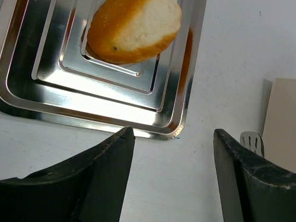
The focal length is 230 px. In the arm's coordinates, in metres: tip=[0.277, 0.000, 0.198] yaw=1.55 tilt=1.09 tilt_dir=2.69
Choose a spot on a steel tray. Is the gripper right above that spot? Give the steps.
Steel tray: pixel (20, 99)
Going straight down, the gripper lands at: (87, 126)
Error right in the image ~ -0.071 m
Error up in the image ~ 0.032 m
Image right, in the arm's axes = (cos(yaw), sin(yaw)) = (cos(1.55), sin(1.55)) = (0.021, 1.000)
Image up, in the arm's axes = (-sin(yaw), cos(yaw)) = (-1.000, 0.021)
Move = error right * image right + error up * image up = -0.071 * (0.021, 1.000) + 0.032 * (-1.000, 0.021) = (-0.033, -0.070) m
Goal = tip + move = (0.277, 0.000) + (-0.033, -0.070) = (0.244, -0.070) m
Length of the move = sqrt((-0.033)**2 + (-0.070)**2) = 0.077 m
Lined up (within 0.02 m)? 0.077 >= 0.02, so no
